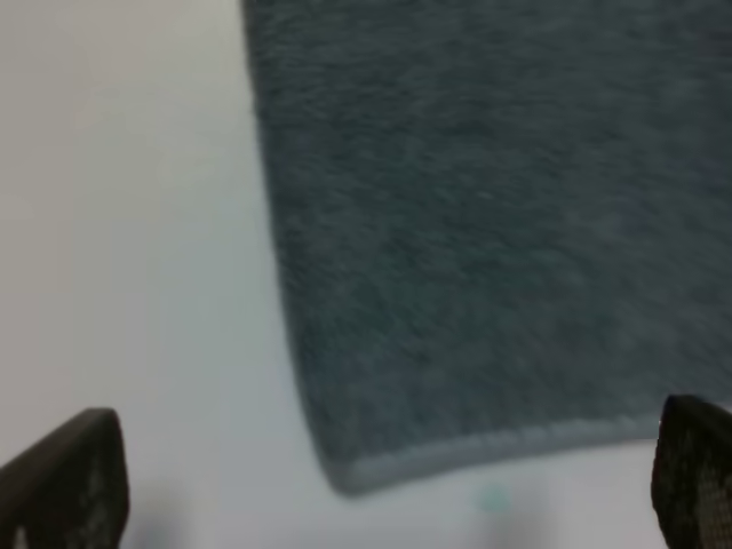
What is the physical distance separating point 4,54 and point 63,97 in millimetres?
18

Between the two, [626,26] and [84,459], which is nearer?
[84,459]

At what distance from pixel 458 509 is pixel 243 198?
0.101m

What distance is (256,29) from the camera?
0.587ft

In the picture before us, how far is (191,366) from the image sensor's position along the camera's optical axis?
18.4 cm

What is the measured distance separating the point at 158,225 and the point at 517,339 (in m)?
0.099

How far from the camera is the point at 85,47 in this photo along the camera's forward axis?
177mm

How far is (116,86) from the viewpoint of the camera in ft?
0.584

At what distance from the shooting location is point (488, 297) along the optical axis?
0.604 feet

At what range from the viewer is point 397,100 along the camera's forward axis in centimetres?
18.1

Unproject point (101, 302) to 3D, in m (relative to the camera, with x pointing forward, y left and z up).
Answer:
(0.182, 0.069, -0.007)

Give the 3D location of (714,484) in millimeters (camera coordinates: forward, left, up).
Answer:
(93, -46, -28)

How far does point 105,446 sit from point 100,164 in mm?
100

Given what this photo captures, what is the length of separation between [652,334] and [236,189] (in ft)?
0.382

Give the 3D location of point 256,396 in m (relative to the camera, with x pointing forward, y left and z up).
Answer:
(0.185, 0.030, -0.032)

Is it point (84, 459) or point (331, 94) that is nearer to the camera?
point (84, 459)

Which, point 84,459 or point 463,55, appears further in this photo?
point 463,55

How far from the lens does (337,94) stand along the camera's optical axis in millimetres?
179

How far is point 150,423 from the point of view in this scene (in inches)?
7.26

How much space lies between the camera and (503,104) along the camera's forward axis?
183 mm

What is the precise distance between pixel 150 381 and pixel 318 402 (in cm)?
4.5
